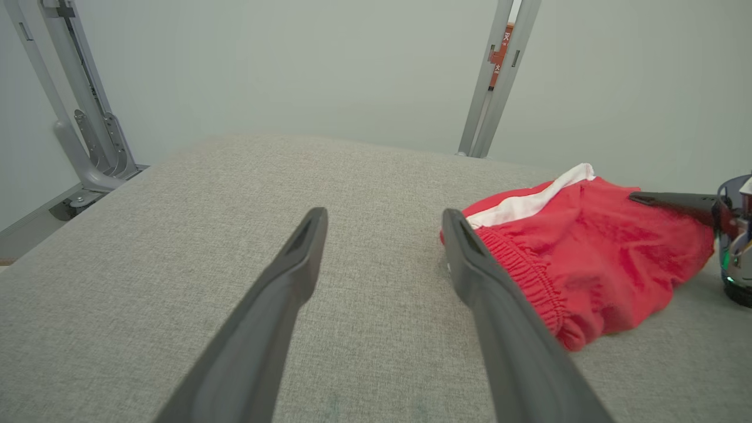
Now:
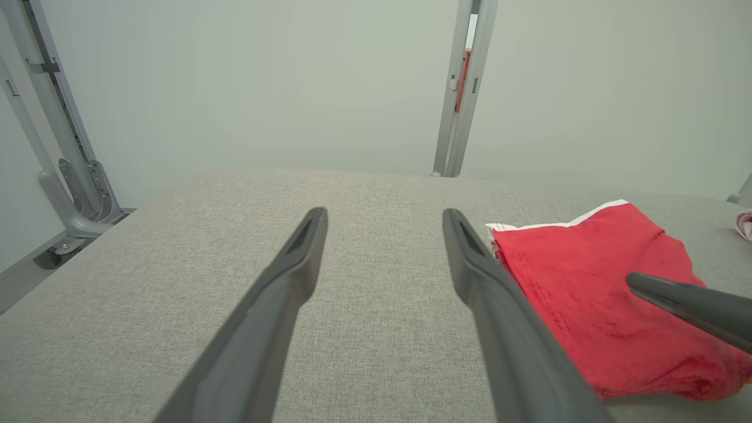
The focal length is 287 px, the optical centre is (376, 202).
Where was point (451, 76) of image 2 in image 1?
[491, 46]
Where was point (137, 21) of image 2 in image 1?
out of view
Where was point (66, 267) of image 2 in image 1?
[70, 225]
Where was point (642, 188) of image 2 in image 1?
[682, 187]
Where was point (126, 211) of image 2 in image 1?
[140, 168]
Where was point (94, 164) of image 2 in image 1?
[109, 118]
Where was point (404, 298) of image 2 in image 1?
[435, 293]
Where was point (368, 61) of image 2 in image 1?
[401, 23]
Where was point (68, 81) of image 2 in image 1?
[83, 28]
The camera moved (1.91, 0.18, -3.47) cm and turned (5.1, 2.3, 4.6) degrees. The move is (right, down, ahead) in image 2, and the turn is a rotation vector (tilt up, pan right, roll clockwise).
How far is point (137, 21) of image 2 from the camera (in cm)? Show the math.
Same point in image 1: out of view, so can't triangulate
Depth by eye ~ 64.6 cm
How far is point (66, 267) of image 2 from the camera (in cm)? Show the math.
Same point in image 1: (70, 225)
Lens distortion: too large to triangulate
Depth by eye ~ 28.8 cm
